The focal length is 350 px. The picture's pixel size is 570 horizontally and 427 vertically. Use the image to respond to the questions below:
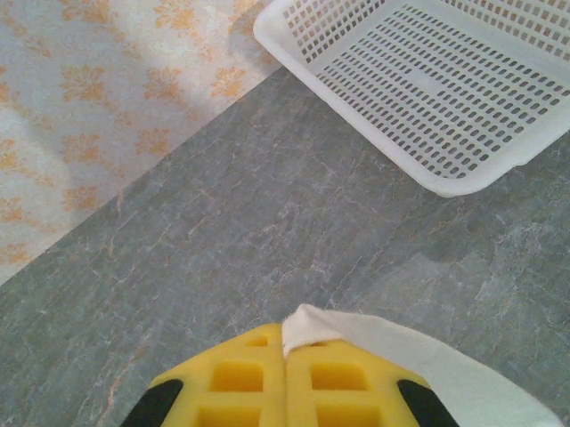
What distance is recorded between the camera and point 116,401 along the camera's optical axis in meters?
0.414

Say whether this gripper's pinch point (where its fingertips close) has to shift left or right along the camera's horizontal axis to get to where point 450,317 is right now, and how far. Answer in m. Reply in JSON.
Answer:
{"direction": "right", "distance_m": 0.153}

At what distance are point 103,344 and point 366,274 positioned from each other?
35.1 cm

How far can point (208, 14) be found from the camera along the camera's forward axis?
0.433 m

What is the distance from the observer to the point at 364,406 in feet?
0.191

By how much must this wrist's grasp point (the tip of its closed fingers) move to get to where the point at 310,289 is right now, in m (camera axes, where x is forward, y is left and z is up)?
(0.293, -0.024, -0.052)

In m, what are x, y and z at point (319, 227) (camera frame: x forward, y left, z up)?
(0.411, -0.036, -0.020)

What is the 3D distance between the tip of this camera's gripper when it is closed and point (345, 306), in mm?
286

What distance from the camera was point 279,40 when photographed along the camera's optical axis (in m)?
0.454

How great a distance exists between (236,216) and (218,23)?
0.251 meters

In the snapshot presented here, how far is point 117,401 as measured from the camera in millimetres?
413

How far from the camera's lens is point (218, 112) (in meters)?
0.544

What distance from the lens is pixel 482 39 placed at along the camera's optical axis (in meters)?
0.427

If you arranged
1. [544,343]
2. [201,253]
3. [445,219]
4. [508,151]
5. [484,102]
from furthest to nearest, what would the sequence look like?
1. [201,253]
2. [484,102]
3. [445,219]
4. [544,343]
5. [508,151]

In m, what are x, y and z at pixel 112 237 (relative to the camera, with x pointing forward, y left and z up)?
(0.521, 0.265, -0.041)

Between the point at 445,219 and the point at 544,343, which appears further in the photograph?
the point at 445,219

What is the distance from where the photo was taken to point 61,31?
36.8cm

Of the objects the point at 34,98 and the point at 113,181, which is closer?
the point at 34,98

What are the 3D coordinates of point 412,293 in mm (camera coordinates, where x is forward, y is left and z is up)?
(348, -125, -83)

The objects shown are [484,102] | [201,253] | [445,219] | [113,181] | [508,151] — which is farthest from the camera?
[113,181]

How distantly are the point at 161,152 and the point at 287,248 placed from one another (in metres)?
0.271

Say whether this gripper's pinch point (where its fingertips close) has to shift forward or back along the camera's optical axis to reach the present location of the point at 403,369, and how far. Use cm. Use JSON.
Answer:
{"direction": "back", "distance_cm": 2.6}

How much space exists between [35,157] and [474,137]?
0.539 meters

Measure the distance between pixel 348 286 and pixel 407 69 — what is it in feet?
0.945

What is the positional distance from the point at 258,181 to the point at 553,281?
0.336m

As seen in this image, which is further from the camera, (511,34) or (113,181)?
(113,181)

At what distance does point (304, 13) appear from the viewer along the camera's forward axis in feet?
1.499
